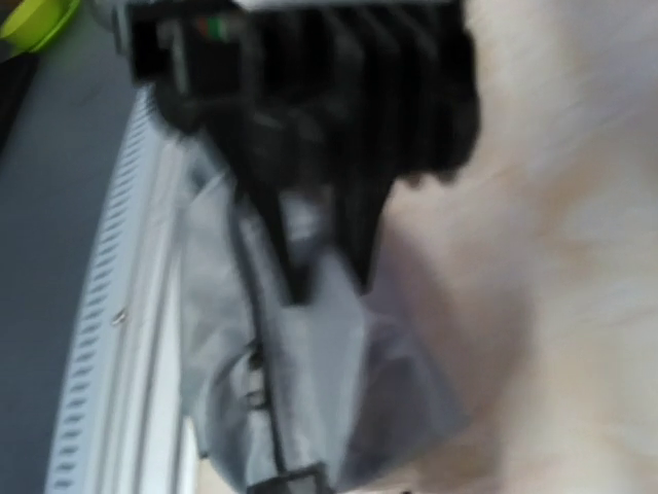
1. How far back from the lens is the spot at pixel (499, 45)? Give it in metres. Reply in plain English.
The camera sees the spot at pixel (499, 45) at a depth of 0.303 m.
2. How far does the spot at pixel (600, 323) sit from the spot at pixel (499, 45)? Give it in metres. Reply in plain English.
The straight-line distance between the spot at pixel (499, 45) and the spot at pixel (600, 323) is 0.185 m.
3. Does the spot at pixel (564, 439) lie farther from the camera than the spot at pixel (642, 172)? (yes/no)
no
4. From the camera, how far is the spot at pixel (600, 323)? Give it in metres. Reply in plain English.
The camera is separated from the spot at pixel (600, 323) by 0.203 m.
5. Does the spot at pixel (165, 19) lie beyond 0.3 m of the camera? (yes/no)
no
